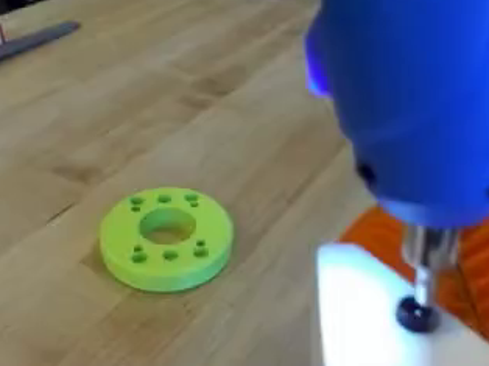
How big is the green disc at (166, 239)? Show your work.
Physical span ~ 8.6 cm
Edge pixels: (100, 239), (232, 239)
Span in pixels = 232 - 100 = 132 px
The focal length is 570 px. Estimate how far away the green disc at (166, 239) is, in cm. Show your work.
Distance from the camera = focal length * physical span / span in pixels = 570 * 8.6 / 132 = 37.1 cm
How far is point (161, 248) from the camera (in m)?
0.366
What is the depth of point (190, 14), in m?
0.735
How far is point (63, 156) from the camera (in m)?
0.465
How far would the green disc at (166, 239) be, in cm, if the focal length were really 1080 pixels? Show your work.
Distance from the camera = focal length * physical span / span in pixels = 1080 * 8.6 / 132 = 70.4 cm
